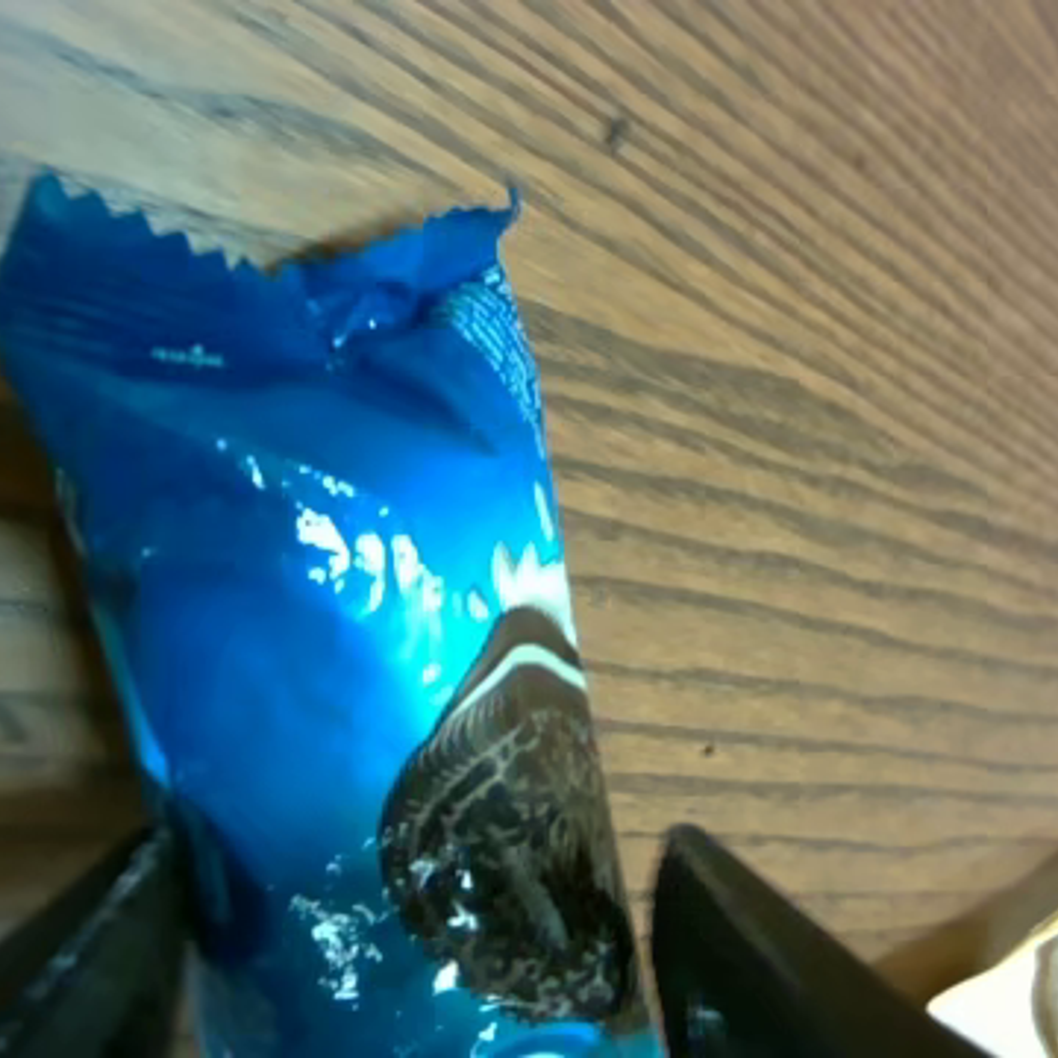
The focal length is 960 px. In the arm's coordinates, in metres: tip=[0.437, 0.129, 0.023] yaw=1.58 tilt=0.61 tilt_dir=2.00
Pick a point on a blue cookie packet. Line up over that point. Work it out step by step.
Blue cookie packet: at (321, 636)
Where the gripper would land: (412, 875)
Error right in the image ≈ -0.014 m
Error up in the image ≈ 0.028 m
Image right, in the arm's axes = (cos(yaw), sin(yaw)) = (cos(1.58), sin(1.58)) = (-0.009, 1.000)
Image up, in the arm's axes = (-sin(yaw), cos(yaw)) = (-1.000, -0.009)
Move = error right * image right + error up * image up = -0.014 * (-0.009, 1.000) + 0.028 * (-1.000, -0.009) = (-0.028, -0.014) m
Target = tip + move = (0.437, 0.129) + (-0.028, -0.014) = (0.409, 0.115) m
Distance to move = sqrt((-0.028)^2 + (-0.014)^2) = 0.031 m
Lined up before moving (within 0.02 m)? 0.031 >= 0.02, so no
